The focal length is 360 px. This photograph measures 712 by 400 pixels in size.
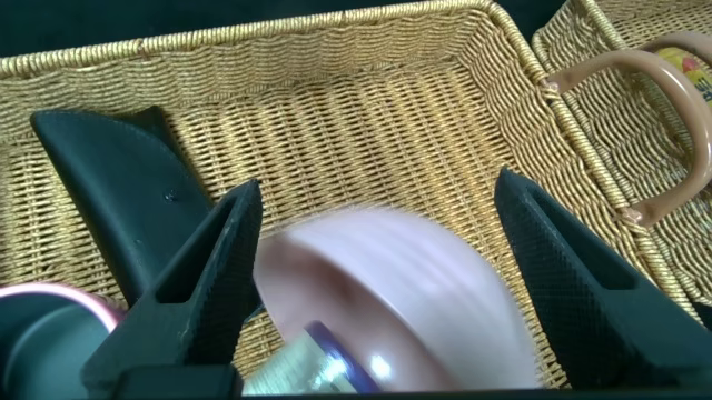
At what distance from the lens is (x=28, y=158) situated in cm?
24.8

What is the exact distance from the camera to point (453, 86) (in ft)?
1.073

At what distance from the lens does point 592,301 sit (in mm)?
76

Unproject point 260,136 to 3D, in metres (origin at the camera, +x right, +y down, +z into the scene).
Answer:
(-0.068, -0.048, 0.278)

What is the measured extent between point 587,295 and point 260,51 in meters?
0.242

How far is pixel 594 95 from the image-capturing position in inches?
12.77

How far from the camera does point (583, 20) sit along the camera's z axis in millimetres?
312

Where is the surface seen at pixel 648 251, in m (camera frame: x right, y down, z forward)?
(0.192, 0.034, 0.228)

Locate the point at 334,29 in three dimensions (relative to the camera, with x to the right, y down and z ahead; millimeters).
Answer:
(-10, -121, 256)

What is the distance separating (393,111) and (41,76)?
0.240 m

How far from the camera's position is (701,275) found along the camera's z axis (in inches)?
11.29

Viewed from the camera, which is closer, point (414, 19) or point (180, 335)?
point (180, 335)

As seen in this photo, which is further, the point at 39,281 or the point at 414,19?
the point at 414,19

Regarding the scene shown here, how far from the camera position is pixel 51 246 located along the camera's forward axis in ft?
0.757

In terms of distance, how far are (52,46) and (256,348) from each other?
0.933 ft

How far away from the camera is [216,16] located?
1.035 ft

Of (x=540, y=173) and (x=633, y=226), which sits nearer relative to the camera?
(x=633, y=226)

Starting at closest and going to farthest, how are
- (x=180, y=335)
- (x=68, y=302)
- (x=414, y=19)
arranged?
(x=180, y=335) < (x=68, y=302) < (x=414, y=19)

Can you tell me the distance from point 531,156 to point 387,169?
0.118m

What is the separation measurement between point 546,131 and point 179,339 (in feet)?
0.930

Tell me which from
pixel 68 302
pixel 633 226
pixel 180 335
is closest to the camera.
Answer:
pixel 180 335

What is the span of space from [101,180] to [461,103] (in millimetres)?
279

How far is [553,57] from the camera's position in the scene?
35.0 centimetres
